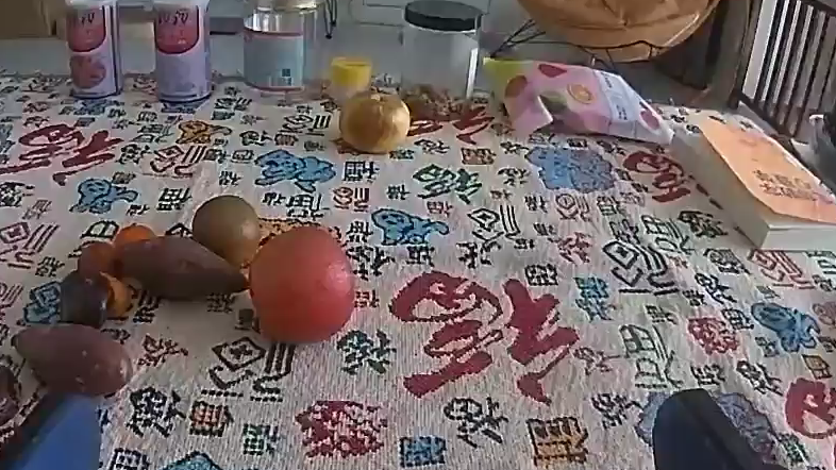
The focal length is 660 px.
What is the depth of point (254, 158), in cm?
61.0
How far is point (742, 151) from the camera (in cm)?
61.6
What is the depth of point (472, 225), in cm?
52.5
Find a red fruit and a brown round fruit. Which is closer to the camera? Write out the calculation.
Red fruit: at (300, 272), depth ~ 36.2 cm
Brown round fruit: at (223, 224), depth ~ 44.1 cm
Compare the depths: 36.2 < 44.1
Closer to the camera: red fruit
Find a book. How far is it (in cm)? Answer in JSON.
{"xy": [779, 205], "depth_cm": 51.7}
